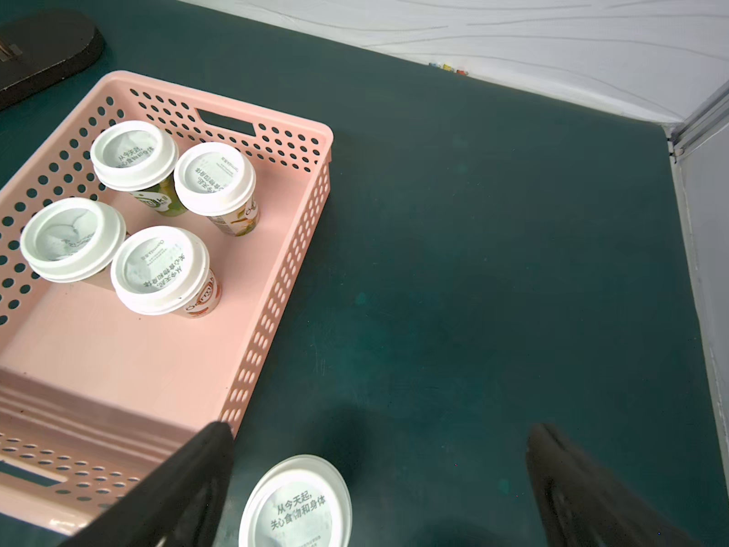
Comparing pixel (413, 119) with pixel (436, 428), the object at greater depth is pixel (413, 119).
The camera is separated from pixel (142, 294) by 25.2 cm.
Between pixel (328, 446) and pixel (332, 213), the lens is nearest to pixel (328, 446).
